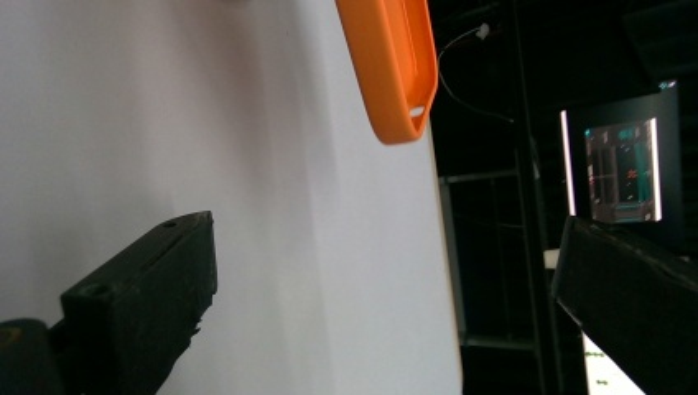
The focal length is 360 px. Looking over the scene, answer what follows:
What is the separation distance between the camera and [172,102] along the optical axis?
0.418 ft

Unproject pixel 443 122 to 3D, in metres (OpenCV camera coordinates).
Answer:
(0.495, -0.390, 1.865)

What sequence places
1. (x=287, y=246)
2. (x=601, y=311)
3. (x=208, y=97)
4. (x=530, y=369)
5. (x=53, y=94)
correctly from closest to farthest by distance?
(x=601, y=311), (x=53, y=94), (x=208, y=97), (x=287, y=246), (x=530, y=369)

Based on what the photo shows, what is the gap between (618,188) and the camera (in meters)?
1.526

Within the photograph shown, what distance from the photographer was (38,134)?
92mm

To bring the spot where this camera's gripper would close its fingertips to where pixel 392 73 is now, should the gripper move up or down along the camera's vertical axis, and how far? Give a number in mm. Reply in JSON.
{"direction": "up", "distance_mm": 39}

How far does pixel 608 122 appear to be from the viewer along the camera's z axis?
4.841 feet

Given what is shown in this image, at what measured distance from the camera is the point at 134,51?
117 mm

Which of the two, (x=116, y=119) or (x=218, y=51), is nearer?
(x=116, y=119)

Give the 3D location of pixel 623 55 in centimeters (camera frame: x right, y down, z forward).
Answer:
(122.2, -63.4, 158.1)

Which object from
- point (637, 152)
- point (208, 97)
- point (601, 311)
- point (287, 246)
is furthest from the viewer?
point (637, 152)

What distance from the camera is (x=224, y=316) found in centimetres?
13.8

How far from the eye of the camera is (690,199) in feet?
5.488

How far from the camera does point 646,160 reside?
1.467 metres

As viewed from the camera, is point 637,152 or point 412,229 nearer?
point 412,229

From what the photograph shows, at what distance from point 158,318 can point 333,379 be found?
0.158 meters

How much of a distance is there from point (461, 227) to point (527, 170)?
863mm

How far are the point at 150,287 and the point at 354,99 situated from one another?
219mm

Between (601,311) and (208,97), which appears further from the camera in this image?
(208,97)

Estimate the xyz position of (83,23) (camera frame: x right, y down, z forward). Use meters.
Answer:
(-0.078, -0.051, 0.104)

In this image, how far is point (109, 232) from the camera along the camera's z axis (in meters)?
0.105

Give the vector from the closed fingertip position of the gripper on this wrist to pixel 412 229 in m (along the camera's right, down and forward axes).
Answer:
(0.051, 0.024, 0.224)

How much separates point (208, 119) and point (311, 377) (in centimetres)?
13.5

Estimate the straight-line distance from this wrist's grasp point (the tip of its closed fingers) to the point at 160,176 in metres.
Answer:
0.074

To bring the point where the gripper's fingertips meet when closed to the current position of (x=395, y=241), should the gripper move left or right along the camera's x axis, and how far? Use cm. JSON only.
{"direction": "right", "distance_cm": 3.1}

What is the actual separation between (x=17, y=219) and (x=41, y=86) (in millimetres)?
35

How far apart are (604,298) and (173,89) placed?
0.142 meters
